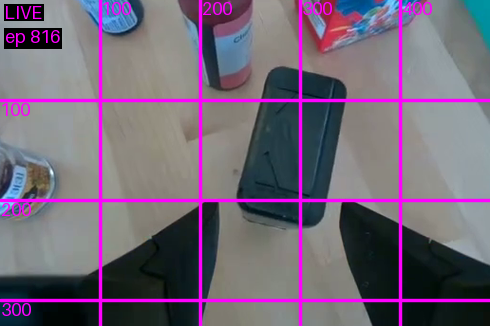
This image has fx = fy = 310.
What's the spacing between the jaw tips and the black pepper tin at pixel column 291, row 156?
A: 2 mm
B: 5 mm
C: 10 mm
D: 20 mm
D
